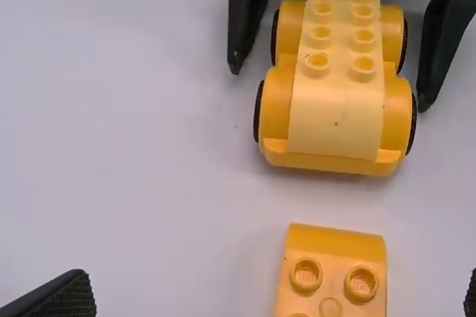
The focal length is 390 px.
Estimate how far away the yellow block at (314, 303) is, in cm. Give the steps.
Physical size ≈ 3.1 cm
Endpoints: (276, 303), (385, 305)
Size in pixels = sqrt((385 - 276)^2 + (305 - 303)^2) = 109 px
Depth = focal length * physical size / size in pixels = 390 * 3.1 / 109 = 11.1 cm
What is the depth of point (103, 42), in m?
0.210
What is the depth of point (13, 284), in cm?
13.5
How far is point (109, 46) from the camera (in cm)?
20.8
